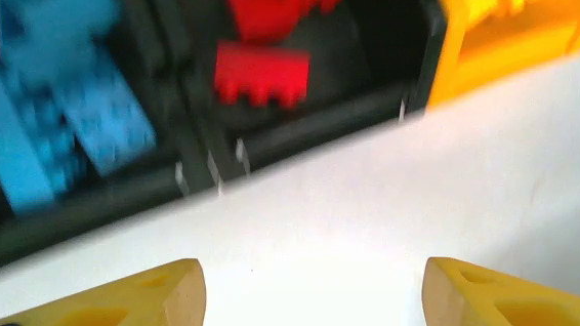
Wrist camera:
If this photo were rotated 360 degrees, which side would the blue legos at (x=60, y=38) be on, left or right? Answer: left
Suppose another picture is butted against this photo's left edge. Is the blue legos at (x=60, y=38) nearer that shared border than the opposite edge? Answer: yes
